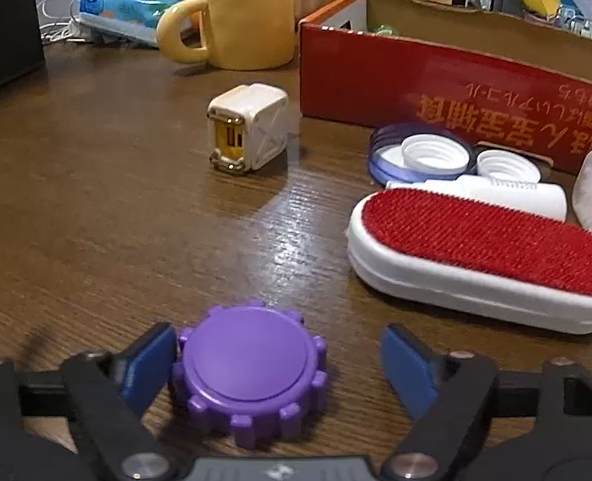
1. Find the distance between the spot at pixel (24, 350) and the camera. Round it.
About 16 cm
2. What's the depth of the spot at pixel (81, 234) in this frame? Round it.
About 22 cm
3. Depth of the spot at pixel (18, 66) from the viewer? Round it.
About 42 cm
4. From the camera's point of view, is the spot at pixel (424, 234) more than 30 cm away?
No
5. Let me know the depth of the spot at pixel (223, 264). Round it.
About 21 cm
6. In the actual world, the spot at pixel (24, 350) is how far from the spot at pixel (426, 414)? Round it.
About 16 cm
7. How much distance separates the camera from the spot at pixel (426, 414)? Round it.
About 7 cm
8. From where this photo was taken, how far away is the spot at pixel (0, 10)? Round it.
About 37 cm
